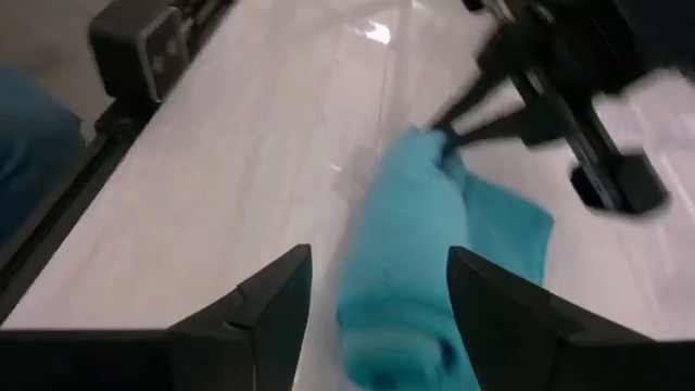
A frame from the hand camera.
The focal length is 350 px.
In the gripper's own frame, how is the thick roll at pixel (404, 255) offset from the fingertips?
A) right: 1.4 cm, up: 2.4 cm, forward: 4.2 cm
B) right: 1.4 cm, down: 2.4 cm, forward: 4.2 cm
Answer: B) right: 1.4 cm, down: 2.4 cm, forward: 4.2 cm
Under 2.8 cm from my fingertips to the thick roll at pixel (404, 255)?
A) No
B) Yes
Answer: A) No
